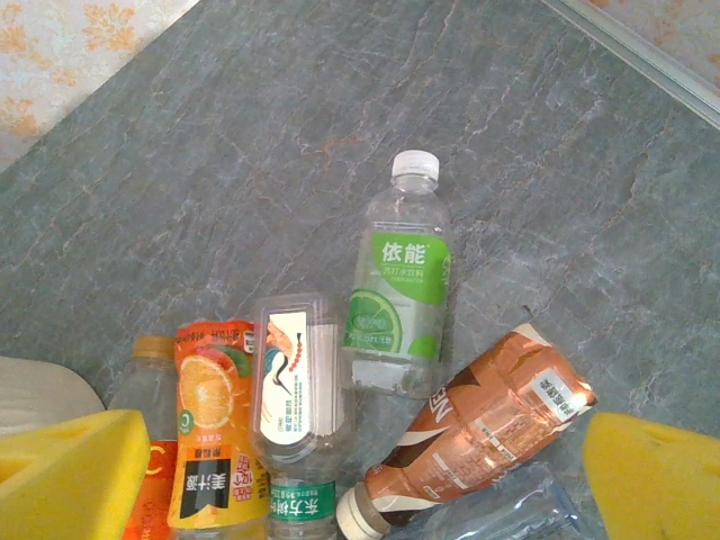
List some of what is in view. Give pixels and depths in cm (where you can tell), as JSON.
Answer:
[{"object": "clear bottle", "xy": [523, 512]}, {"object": "orange-label bottle", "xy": [214, 450], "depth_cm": 26.7}, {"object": "brown bottle", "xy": [484, 428], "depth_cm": 22.4}, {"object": "white-label bottle", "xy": [295, 388], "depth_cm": 26.1}, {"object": "green-label bottle", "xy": [399, 281], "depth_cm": 26.1}, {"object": "metal rail", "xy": [641, 57], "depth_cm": 32.0}]

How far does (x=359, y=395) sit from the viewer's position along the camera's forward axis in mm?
308

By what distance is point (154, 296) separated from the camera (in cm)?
38.4

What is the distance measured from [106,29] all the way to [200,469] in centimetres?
44.4

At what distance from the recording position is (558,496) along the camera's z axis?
0.254 meters

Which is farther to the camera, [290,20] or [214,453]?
[290,20]

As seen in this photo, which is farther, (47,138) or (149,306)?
(47,138)

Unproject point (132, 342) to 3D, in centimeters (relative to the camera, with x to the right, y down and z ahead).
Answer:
(-20.1, 6.6, 37.8)

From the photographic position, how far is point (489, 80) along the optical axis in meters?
0.344

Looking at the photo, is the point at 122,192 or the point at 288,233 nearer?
the point at 288,233

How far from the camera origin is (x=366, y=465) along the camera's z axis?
294mm

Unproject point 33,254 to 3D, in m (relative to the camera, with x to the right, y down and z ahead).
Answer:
(-0.338, -0.012, 0.444)

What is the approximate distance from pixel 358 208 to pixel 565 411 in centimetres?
20.5

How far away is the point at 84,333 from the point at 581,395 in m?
0.404

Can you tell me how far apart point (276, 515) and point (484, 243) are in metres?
0.219

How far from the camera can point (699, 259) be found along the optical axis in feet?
0.881

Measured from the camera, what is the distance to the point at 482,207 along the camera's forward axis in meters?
0.318

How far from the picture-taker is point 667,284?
0.885 ft
